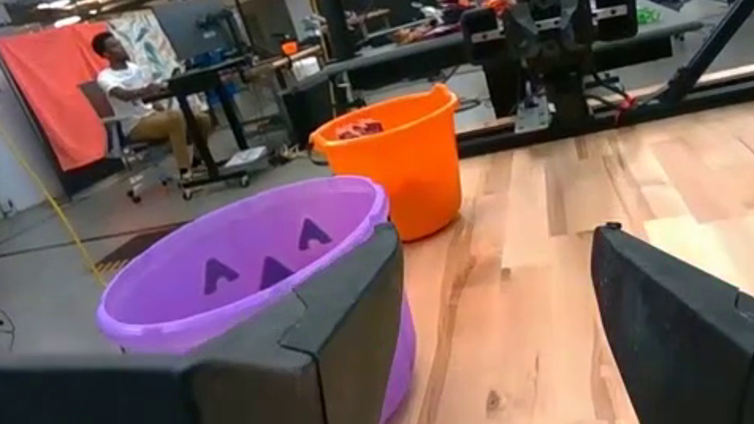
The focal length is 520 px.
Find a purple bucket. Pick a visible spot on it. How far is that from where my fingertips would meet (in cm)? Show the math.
Where the fingertips would meet: at (500, 248), depth ≈ 11.0 cm
Purple bucket: at (235, 258), depth ≈ 39.0 cm
Forward = object depth − fingertip depth = 39.0 − 11.0 = 28.0 cm
Right of the fingertips ≈ -17.6 cm
Down from the fingertips ≈ 5.7 cm
Distance = √(forward² + right² + down²) = √(28.0² + (-17.6)² + 5.7²) = 33.6 cm
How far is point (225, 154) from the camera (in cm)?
477.5
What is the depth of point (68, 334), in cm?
246.1
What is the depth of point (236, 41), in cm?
433.0
